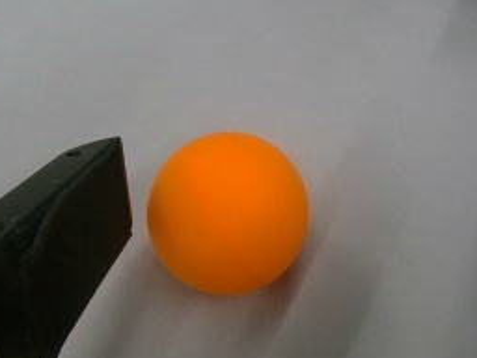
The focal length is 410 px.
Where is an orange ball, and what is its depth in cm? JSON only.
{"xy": [228, 207], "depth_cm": 8.8}
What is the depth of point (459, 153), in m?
0.148
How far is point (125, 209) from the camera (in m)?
0.089
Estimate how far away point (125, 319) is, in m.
0.105
